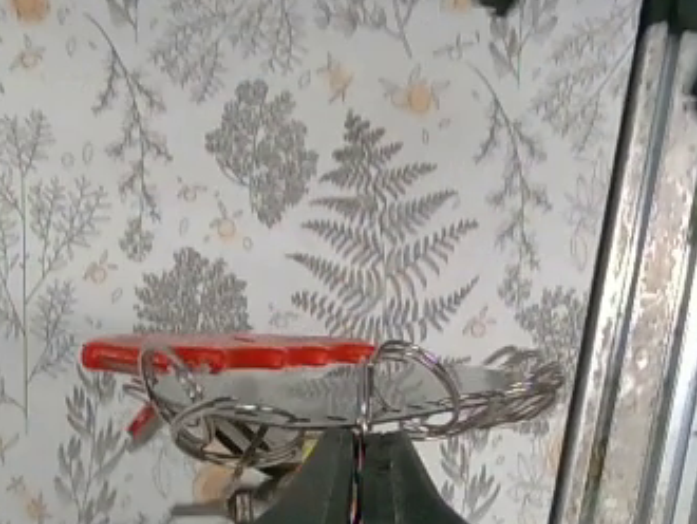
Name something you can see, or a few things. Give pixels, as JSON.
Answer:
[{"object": "keyring", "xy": [233, 351]}]

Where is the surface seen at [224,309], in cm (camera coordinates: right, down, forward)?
(-6.6, 2.6, 44.1)

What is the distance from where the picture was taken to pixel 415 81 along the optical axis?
0.444 meters

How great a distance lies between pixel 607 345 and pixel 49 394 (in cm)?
30.1

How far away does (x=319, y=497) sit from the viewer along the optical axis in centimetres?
10.1

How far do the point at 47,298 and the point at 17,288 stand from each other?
1.7 centimetres

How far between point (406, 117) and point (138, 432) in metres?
0.220

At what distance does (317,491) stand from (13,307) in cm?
38.0

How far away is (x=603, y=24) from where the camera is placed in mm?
444

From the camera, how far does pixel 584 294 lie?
439 millimetres

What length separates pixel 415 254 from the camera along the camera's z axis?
0.441 m

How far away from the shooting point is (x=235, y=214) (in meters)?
0.443

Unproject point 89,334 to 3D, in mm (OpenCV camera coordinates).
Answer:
(-138, 39, 442)

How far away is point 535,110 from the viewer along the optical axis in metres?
0.443

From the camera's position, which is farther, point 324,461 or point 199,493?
point 199,493

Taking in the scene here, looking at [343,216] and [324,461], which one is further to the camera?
[343,216]

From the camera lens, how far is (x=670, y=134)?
0.442 metres
